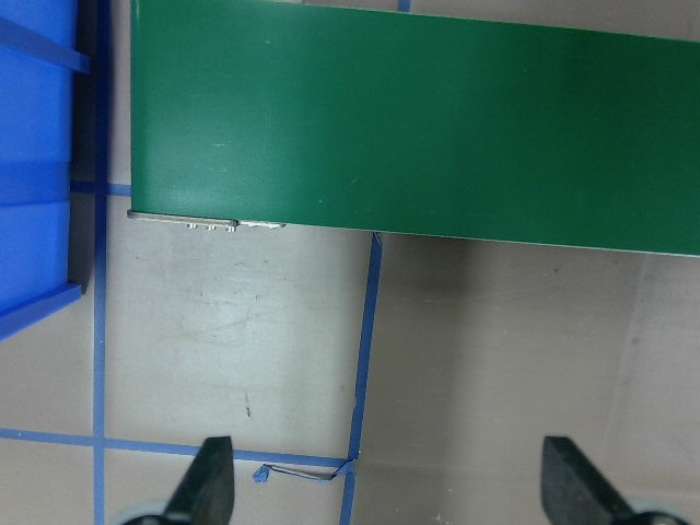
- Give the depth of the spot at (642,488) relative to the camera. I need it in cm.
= 49.5
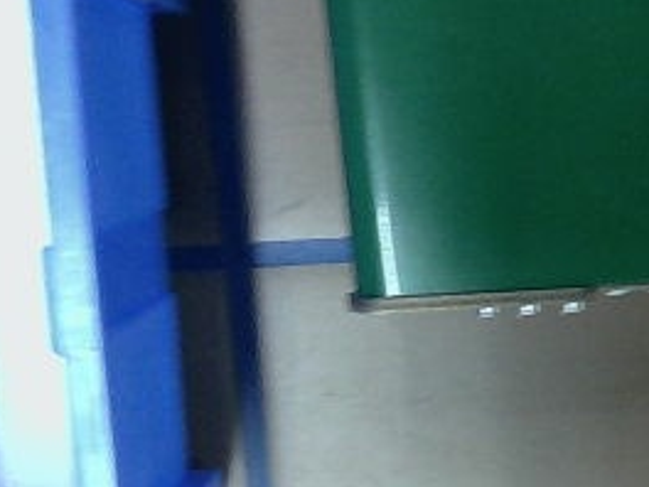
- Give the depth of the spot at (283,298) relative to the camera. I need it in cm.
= 45.4
